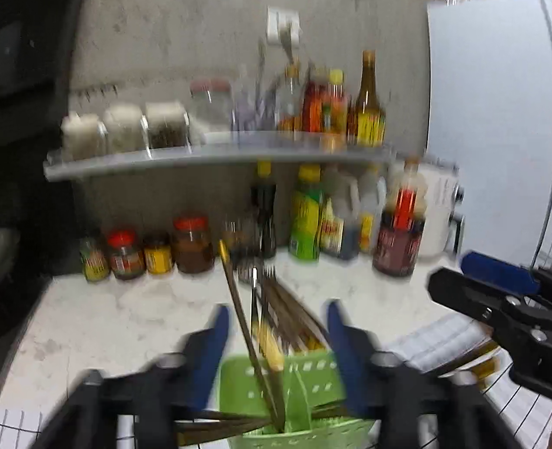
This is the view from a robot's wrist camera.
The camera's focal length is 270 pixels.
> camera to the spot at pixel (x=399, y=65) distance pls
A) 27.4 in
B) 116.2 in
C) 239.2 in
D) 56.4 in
A
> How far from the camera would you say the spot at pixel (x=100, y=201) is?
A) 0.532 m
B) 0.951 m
A
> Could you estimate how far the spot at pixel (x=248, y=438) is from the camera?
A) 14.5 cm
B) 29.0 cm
A
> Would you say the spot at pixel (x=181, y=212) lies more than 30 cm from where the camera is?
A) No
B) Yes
B
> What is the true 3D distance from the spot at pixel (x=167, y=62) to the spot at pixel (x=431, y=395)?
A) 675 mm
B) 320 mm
A
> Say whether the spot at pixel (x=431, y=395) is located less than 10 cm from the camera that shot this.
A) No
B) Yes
B
